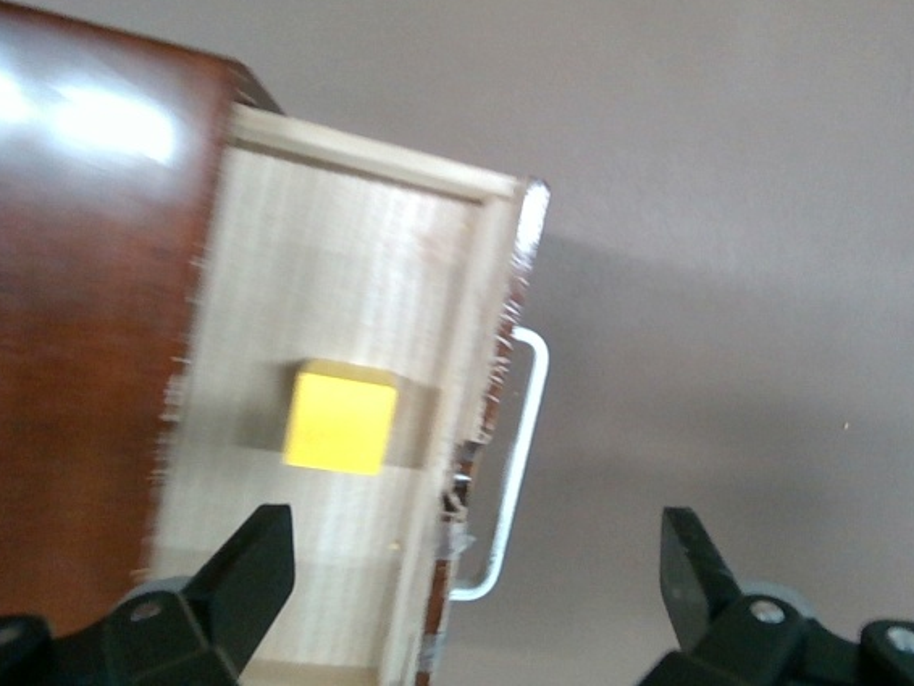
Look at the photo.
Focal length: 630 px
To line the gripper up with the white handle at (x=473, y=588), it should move 1.0 in left and 8.0 in down.
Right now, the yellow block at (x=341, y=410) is 7.1 in from the gripper tips.
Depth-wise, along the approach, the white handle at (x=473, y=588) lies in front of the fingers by 13.3 in.
